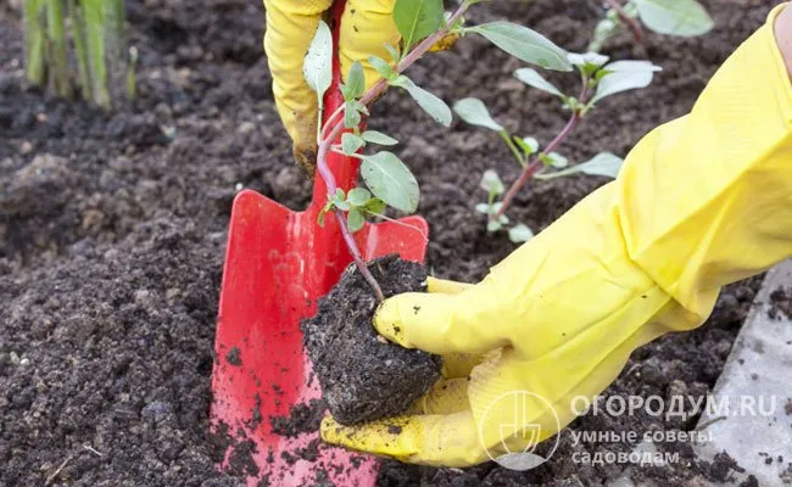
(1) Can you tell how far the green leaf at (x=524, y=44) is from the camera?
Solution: I'd estimate 67.0 cm.
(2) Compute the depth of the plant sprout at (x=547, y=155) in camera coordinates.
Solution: It's roughly 87.9 cm from the lens.
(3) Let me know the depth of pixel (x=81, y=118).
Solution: I'd say 102.6 cm.
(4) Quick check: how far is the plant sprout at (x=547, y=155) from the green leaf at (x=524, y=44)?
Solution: Looks like 21.5 cm.
